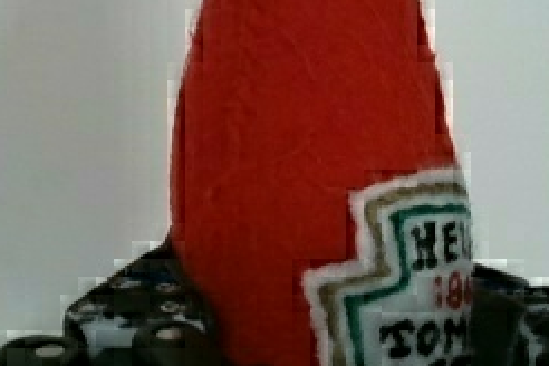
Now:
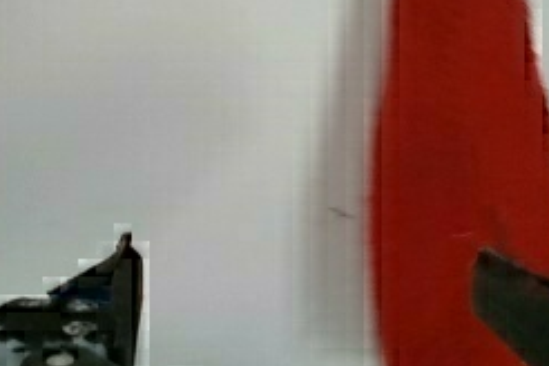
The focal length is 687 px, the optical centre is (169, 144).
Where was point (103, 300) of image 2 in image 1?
on the gripper
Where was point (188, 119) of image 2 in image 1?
hidden
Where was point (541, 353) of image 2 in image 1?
on the gripper
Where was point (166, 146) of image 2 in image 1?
hidden
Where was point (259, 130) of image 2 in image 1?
hidden
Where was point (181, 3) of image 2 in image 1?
hidden
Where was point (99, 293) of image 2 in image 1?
on the gripper
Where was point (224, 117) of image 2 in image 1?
hidden
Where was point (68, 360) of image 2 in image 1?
on the gripper
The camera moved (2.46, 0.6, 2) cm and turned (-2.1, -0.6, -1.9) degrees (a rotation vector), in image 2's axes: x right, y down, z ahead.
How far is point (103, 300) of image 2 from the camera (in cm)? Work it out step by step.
Same point in image 1: it moves with the camera, so can't triangulate
Depth by eye ~ 12.6 cm
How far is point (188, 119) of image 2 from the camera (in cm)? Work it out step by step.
Same point in image 1: hidden, so can't triangulate
Depth by eye ~ 22.3 cm
